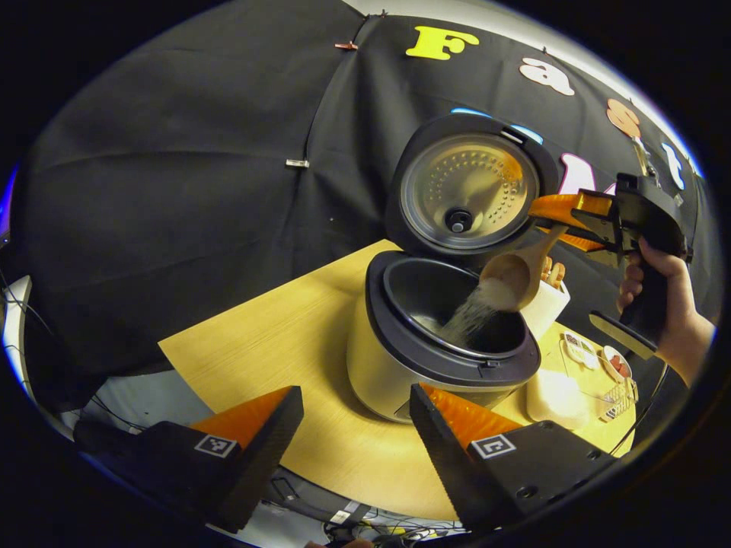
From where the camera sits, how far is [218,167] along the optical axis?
54.6cm

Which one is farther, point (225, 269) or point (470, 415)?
point (225, 269)

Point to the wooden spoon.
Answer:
[518,274]

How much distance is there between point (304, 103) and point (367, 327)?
94.3 cm

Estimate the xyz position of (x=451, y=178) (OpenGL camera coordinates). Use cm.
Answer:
(11.5, 14.5, -28.9)

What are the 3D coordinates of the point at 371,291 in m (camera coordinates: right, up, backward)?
(0.007, -0.021, -0.249)

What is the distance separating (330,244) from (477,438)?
0.934 meters

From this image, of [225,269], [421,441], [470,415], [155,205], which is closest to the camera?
[470,415]

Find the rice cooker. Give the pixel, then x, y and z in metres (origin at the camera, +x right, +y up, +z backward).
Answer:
(437, 345), at (0.063, -0.071, -0.197)

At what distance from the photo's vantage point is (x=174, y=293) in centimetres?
57.6

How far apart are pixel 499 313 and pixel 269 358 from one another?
1.079 ft

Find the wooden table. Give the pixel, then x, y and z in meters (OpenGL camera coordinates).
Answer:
[272,350], at (-0.128, -0.121, -0.306)

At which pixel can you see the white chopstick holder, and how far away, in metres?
(547, 304), 0.443 metres

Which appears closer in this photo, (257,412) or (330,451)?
(257,412)

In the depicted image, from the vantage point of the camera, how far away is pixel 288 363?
0.295 metres

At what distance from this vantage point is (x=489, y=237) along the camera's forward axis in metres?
0.341

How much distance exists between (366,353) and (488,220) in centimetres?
27.7

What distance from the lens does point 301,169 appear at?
0.873 metres

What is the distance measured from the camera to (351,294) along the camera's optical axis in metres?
0.490

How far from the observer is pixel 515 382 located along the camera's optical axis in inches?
6.93

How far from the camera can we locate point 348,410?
255mm
